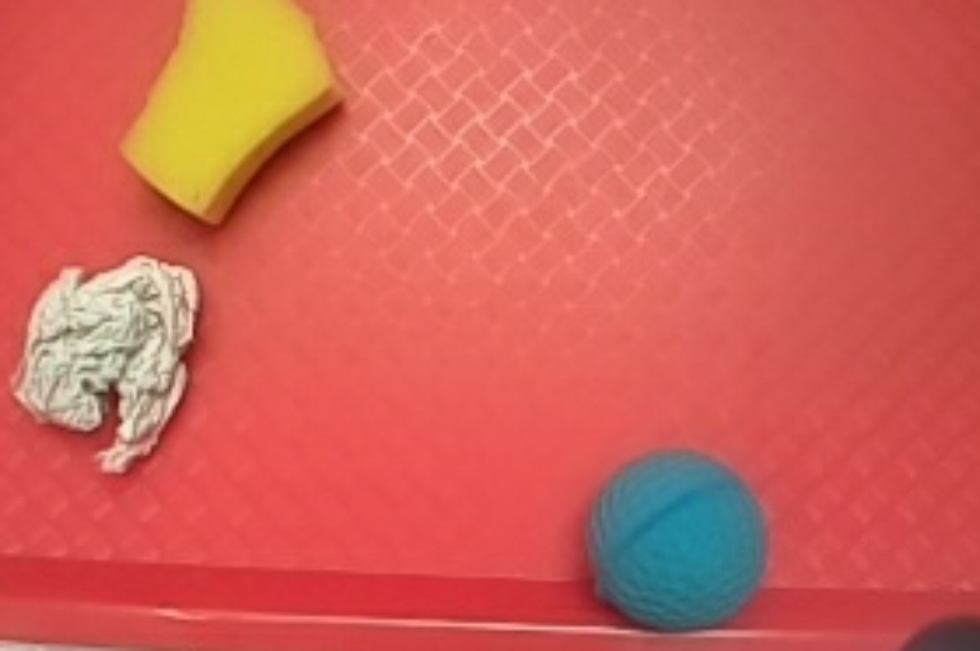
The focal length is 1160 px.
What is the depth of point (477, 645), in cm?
29.8
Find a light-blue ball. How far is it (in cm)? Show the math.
Location: (680, 537)
Opposite edges: (589, 542), (764, 542)
Apparent size = 764 - 589 = 175 px
Actual size: about 4.4 cm
Distance from the camera = focal length * actual size / apparent size = 1160 * 4.4 / 175 = 29.2 cm
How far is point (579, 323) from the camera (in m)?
0.32
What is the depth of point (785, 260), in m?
0.32
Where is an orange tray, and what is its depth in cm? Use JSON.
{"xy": [810, 159], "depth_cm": 31.8}
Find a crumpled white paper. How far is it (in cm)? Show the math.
Location: (113, 355)
Opposite edges: (89, 433), (130, 259)
Apparent size = sqrt((130 - 89)^2 + (433 - 259)^2) = 179 px
Actual size: about 4.7 cm
Distance from the camera = focal length * actual size / apparent size = 1160 * 4.7 / 179 = 30.5 cm
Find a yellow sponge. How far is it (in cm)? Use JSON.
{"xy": [222, 85], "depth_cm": 29.9}
